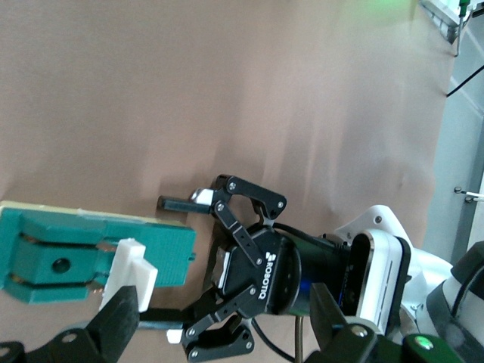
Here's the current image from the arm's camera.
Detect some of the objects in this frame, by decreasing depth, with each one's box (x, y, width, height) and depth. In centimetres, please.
1. white plastic part: [414, 248, 38, 51]; 28.6 cm
2. white plastic part: [166, 329, 17, 15]; 23.0 cm
3. white plastic part: [357, 229, 45, 105]; 19.8 cm
4. white plastic part: [100, 238, 58, 74]; 15.6 cm
5. teal plastic block: [0, 202, 195, 101]; 14.8 cm

